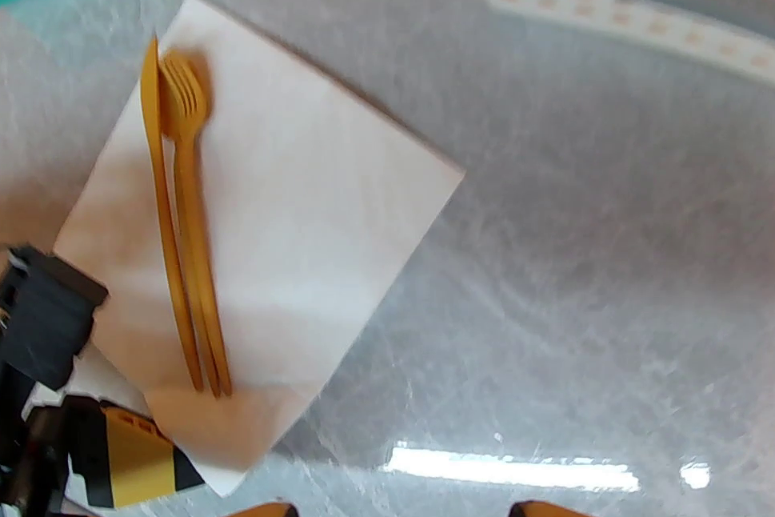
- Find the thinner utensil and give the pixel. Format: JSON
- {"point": [154, 155]}
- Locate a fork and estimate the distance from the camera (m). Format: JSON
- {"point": [185, 100], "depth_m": 0.25}
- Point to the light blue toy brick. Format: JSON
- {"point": null}
